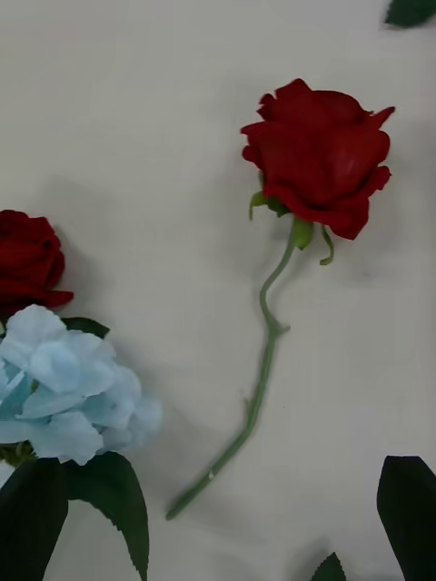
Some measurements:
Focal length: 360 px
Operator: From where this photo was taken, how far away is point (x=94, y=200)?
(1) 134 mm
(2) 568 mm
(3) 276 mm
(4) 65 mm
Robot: (3)
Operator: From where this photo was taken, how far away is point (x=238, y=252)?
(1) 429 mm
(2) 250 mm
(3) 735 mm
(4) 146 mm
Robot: (2)
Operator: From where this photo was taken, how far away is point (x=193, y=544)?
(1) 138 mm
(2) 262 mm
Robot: (2)
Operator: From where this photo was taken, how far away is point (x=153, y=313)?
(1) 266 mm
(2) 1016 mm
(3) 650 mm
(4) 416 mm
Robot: (1)
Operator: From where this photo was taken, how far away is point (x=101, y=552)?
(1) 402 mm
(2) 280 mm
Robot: (2)
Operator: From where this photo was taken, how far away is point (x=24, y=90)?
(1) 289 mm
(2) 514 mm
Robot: (1)
